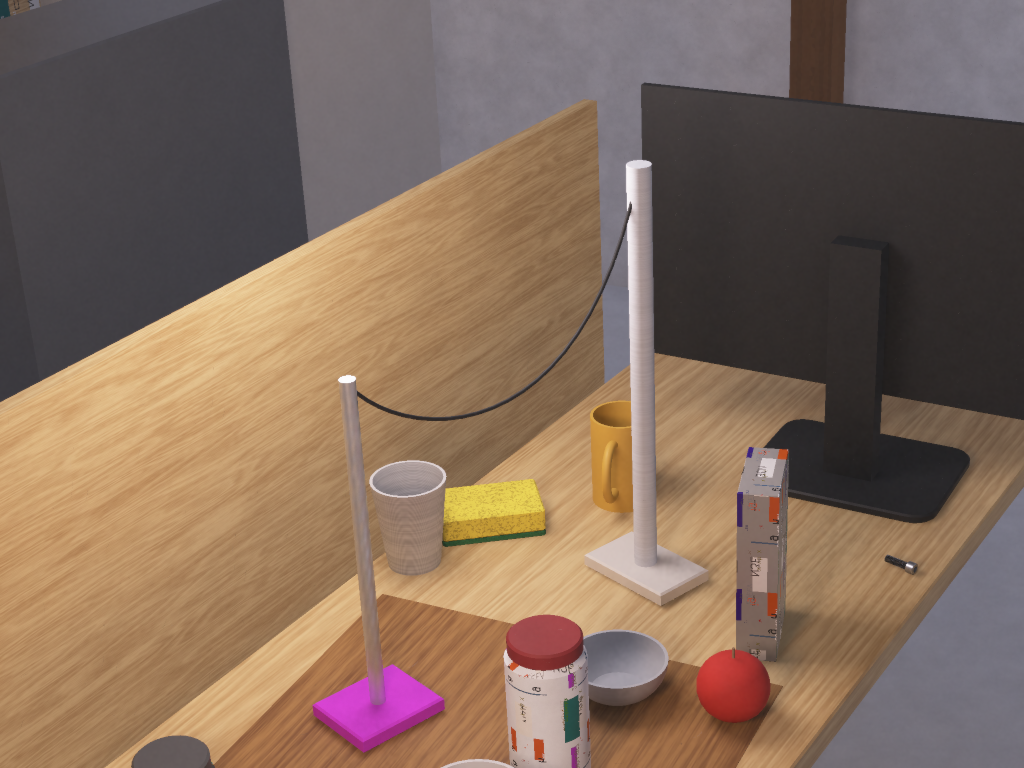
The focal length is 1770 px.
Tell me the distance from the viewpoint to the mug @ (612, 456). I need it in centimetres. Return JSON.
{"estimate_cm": 186}
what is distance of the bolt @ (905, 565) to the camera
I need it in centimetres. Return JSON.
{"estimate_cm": 178}
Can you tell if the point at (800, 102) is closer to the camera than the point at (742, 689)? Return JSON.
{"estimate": false}
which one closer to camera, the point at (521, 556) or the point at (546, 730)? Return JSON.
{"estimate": "point at (546, 730)"}
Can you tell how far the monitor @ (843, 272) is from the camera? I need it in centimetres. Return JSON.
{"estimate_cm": 185}
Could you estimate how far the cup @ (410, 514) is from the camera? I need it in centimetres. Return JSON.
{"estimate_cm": 178}
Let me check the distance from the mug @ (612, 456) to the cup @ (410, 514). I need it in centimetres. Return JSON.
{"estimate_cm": 23}
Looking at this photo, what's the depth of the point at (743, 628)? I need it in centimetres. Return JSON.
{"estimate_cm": 165}
